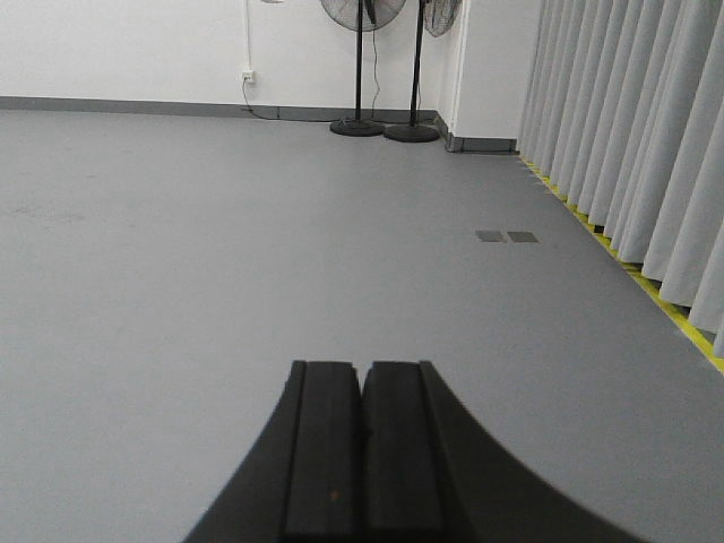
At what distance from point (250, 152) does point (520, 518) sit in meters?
3.411

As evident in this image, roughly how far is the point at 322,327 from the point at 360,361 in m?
0.222

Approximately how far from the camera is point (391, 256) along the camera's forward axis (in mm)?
2192

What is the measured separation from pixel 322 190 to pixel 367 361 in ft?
4.648

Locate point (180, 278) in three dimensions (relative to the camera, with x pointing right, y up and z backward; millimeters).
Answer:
(-645, -96, -1991)

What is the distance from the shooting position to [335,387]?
12.1 cm

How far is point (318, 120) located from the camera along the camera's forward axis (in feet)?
13.517

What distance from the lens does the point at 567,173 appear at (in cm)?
271.0

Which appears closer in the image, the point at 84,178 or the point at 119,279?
the point at 119,279

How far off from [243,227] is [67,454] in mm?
1262

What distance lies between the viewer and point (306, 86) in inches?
158.45

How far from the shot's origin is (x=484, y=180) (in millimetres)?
3021

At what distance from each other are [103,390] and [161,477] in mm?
361

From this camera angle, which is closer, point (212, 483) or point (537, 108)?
point (212, 483)

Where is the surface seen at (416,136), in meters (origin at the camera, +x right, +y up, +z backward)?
(0.355, 0.763, -3.704)

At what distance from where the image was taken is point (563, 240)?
2.364 meters

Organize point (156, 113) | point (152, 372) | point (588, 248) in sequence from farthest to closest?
point (156, 113) → point (588, 248) → point (152, 372)

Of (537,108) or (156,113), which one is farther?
(156,113)

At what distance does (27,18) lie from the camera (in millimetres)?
3795

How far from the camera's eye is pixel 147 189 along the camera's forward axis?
2762 mm

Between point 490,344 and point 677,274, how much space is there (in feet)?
2.107

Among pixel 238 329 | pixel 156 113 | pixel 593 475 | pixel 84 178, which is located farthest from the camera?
pixel 156 113

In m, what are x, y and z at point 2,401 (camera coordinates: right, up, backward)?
(-0.900, -0.374, -1.414)
